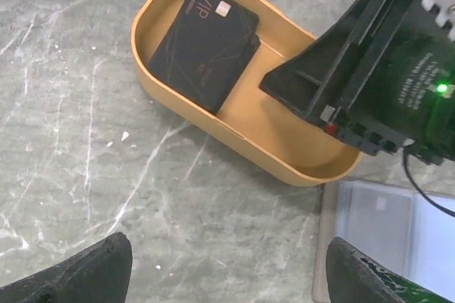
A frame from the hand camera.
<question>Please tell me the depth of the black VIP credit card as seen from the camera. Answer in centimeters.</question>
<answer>30.9</answer>
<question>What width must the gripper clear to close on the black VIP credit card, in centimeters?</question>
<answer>6.3</answer>
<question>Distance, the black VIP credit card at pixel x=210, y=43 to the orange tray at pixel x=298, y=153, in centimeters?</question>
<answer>11.1</answer>
